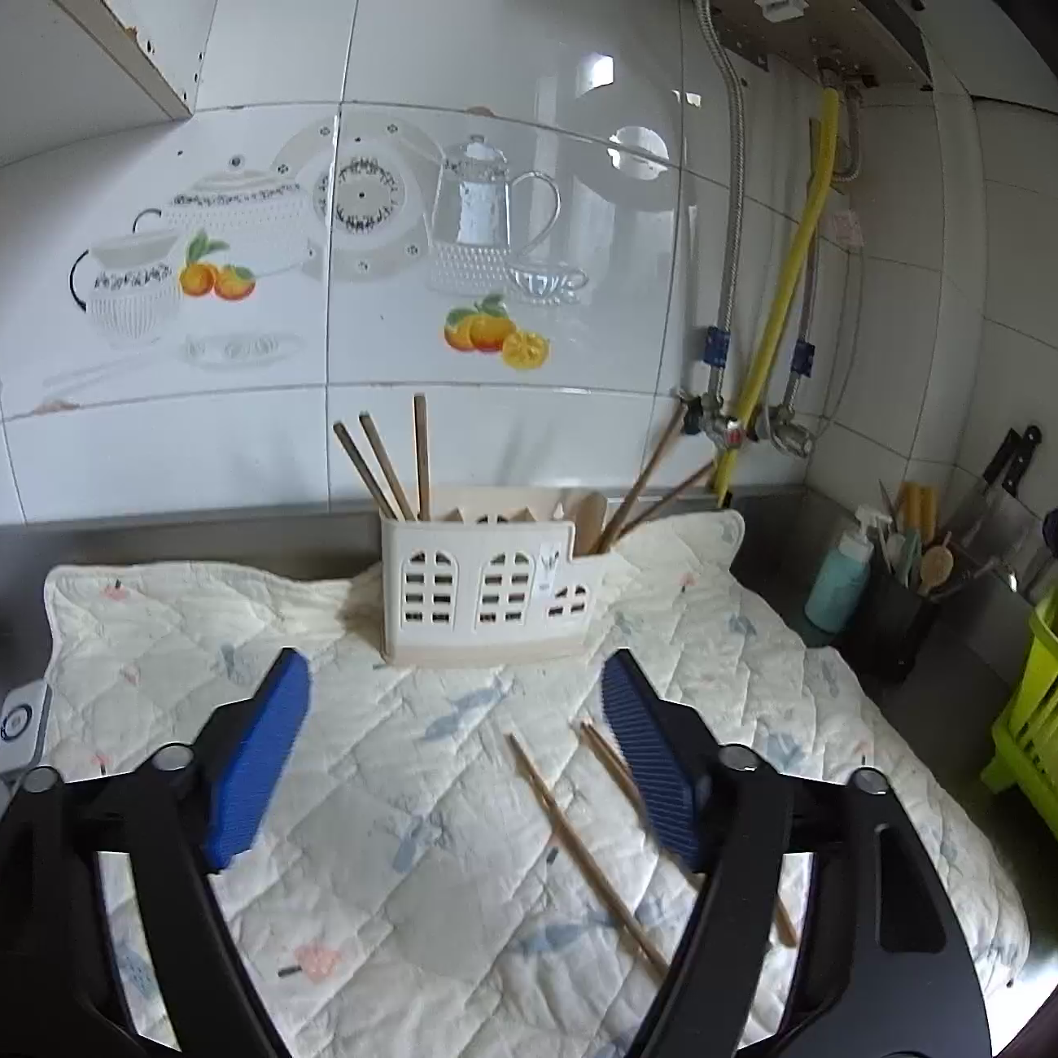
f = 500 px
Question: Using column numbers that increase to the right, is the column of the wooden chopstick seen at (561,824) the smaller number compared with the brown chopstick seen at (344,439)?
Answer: no

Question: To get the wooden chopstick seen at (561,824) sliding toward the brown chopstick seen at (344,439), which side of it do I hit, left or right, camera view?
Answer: right

